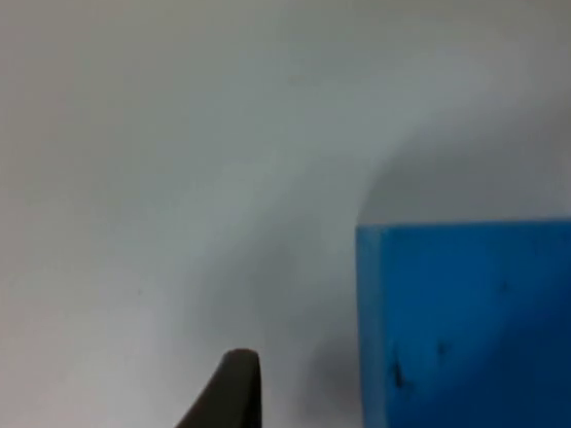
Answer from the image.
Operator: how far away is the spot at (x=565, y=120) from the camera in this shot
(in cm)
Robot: 13.7 centimeters
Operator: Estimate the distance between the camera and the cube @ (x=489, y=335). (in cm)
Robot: 9.4 centimeters
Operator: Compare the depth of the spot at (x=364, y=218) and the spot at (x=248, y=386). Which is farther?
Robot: The spot at (x=364, y=218)
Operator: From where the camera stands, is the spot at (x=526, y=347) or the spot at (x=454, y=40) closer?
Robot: The spot at (x=526, y=347)
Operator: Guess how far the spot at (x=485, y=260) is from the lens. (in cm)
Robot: 9.4 centimeters
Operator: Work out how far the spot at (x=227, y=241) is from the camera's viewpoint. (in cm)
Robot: 13.7 centimeters
